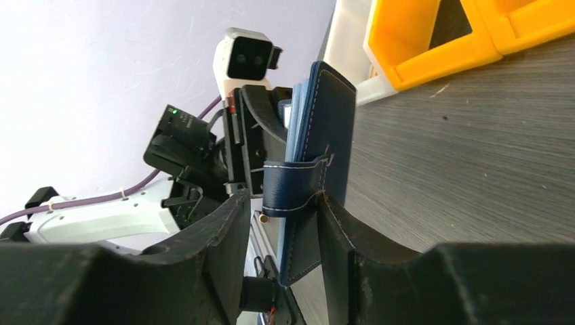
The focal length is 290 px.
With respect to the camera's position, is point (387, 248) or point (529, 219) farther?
point (529, 219)

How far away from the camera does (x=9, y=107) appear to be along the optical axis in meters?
0.615

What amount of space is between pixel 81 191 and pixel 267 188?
29.71 inches

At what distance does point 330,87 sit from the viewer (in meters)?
0.141

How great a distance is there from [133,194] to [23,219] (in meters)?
0.169

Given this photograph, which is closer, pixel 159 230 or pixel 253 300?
pixel 159 230

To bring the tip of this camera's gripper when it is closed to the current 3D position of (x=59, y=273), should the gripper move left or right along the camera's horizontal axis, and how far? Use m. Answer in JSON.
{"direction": "left", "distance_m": 0.022}

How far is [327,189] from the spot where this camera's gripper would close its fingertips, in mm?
24

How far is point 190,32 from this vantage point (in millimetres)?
669

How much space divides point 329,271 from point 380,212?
27.8 centimetres

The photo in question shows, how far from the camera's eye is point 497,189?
23.7cm

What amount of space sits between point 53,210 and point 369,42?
0.437 meters

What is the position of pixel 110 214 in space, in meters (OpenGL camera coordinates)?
(-0.219, -0.063, -0.356)

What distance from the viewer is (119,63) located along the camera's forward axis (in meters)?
0.648

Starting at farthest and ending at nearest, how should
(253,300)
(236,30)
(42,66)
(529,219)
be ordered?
(42,66) → (253,300) → (236,30) → (529,219)

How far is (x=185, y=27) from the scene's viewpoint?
664 mm

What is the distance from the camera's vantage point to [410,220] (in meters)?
0.312

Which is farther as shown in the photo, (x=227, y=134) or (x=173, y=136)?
(x=173, y=136)

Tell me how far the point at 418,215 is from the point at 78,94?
0.721 m

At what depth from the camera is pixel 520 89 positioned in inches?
9.41

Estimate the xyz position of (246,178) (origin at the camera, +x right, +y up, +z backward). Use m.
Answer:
(-0.038, -0.013, -0.260)

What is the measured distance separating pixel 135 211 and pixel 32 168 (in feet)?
1.643

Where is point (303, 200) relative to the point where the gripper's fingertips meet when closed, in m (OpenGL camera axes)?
(0.009, 0.000, 0.020)

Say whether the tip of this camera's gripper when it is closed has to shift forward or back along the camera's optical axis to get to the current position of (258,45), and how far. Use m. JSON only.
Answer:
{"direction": "forward", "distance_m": 0.125}

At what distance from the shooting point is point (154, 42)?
656 millimetres

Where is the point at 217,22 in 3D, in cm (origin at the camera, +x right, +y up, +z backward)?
(-16.6, 33.0, -68.0)

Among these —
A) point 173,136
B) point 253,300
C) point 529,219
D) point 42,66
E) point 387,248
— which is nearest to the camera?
point 387,248
